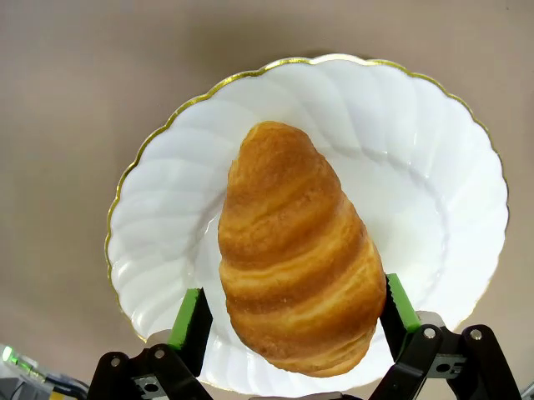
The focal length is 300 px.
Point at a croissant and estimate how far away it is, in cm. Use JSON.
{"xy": [303, 278], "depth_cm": 10.5}
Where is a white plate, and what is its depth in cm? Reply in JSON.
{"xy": [412, 157], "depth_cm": 12.2}
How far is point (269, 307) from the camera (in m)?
0.11
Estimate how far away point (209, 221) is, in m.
0.14
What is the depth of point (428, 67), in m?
0.11
